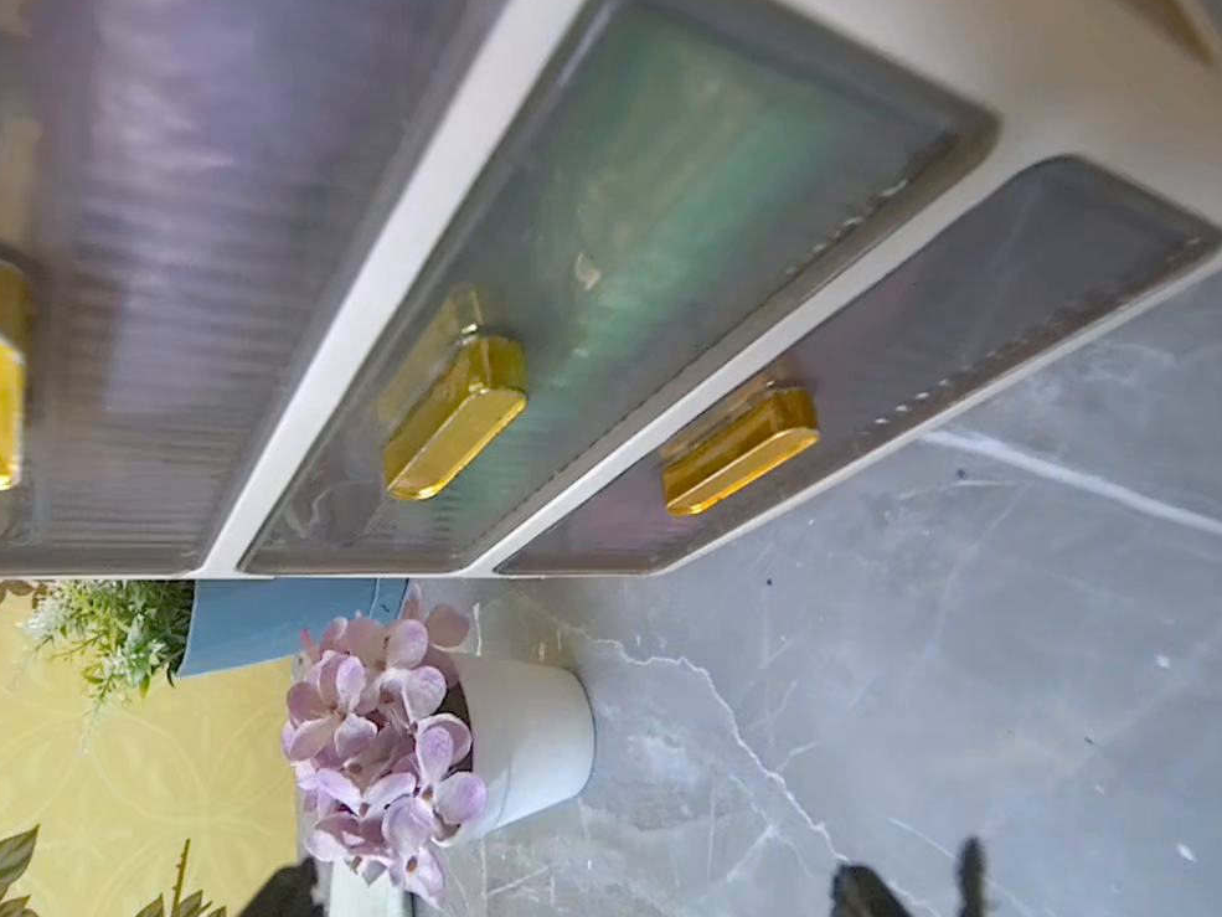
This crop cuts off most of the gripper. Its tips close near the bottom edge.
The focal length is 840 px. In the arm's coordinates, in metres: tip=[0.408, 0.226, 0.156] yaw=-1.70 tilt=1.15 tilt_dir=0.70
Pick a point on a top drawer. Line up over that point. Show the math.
Top drawer: pixel (241, 112)
Where the gripper would land: (1186, 791)
Offset right in the image ≈ -0.004 m
Offset up in the image ≈ 0.082 m
Image right, in the arm's axes = (cos(yaw), sin(yaw)) = (cos(-1.70), sin(-1.70)) = (-0.129, -0.992)
Image up, in the arm's axes = (-sin(yaw), cos(yaw)) = (0.992, -0.129)
Move = offset right * image right + offset up * image up = -0.004 * (-0.129, -0.992) + 0.082 * (0.992, -0.129) = (0.082, -0.007) m
New position = tip + move = (0.408, 0.226) + (0.082, -0.007) = (0.490, 0.219) m
Length of the move = sqrt(0.082^2 + (-0.007)^2) = 0.082 m
Already lined up (within 0.02 m)? 0.082 >= 0.02, so no
